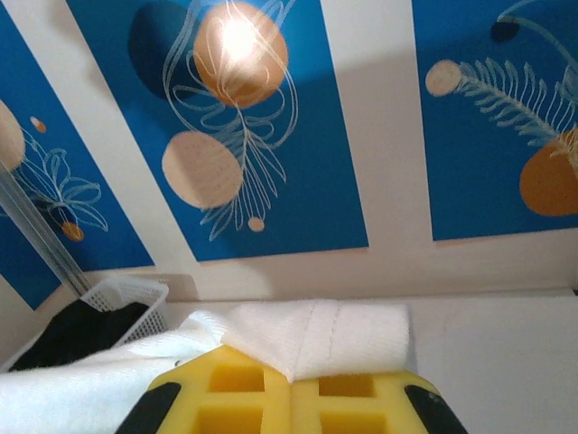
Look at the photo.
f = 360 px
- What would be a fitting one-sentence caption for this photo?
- A gripper holds a piece of cloth in front of a wall decorated with botanical art panels.
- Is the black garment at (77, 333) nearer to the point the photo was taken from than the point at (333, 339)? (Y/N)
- N
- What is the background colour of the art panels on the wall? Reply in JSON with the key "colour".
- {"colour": "blue"}
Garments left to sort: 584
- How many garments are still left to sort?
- There are 584 garments left to sort.
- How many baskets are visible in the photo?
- One basket
